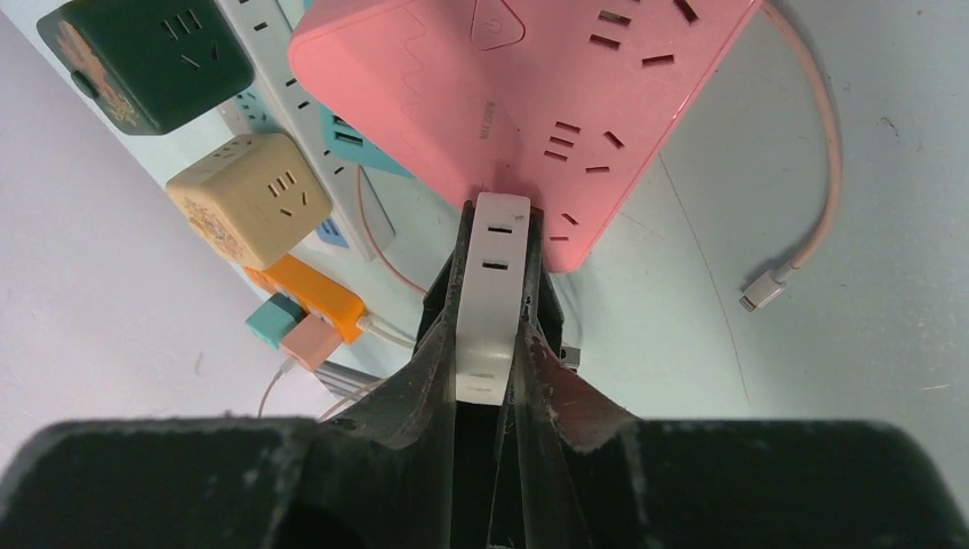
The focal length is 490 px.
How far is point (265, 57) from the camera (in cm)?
24.8
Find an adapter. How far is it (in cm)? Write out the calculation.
Location: (250, 199)
Opposite edges: (200, 236), (306, 165)
Size in the image = √((306 - 200)² + (236 - 165)²) = 128 px
True size ≈ 7.2 cm
Distance from the camera = focal length · true size / size in the image = 490 · 7.2 / 128 = 27.6 cm
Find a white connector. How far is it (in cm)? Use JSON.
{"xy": [768, 286], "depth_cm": 18.6}
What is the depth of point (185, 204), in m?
0.261
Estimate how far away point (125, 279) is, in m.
0.676
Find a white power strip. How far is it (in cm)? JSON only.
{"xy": [166, 153], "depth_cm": 52.8}
